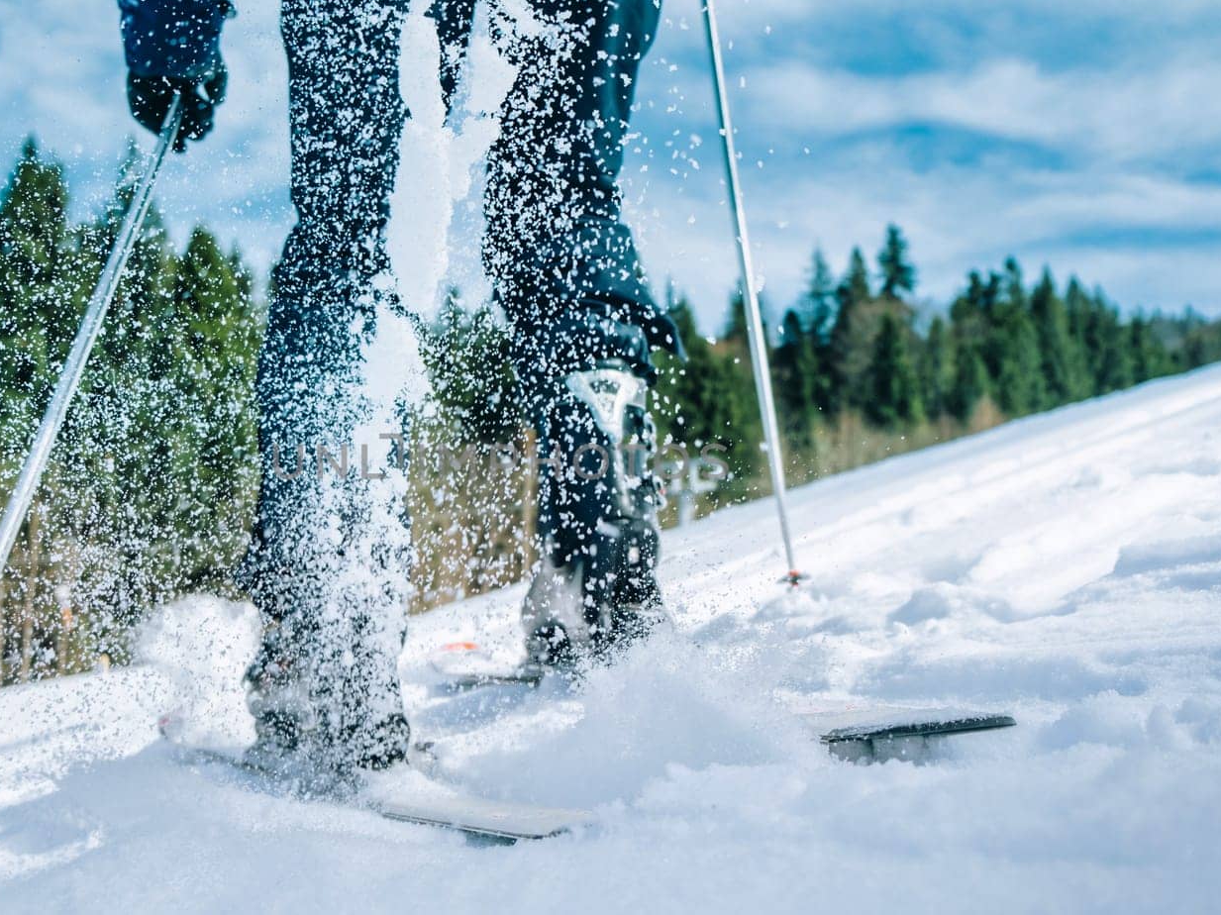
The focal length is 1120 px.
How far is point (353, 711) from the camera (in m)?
1.333
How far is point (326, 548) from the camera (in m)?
1.390
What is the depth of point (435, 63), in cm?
158.6
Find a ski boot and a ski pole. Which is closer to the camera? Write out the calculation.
Ski boot: at (596, 521), depth ~ 156.5 cm
Ski pole: at (19, 495), depth ~ 129.6 cm
Depths: 129.6 < 156.5
Closer: ski pole
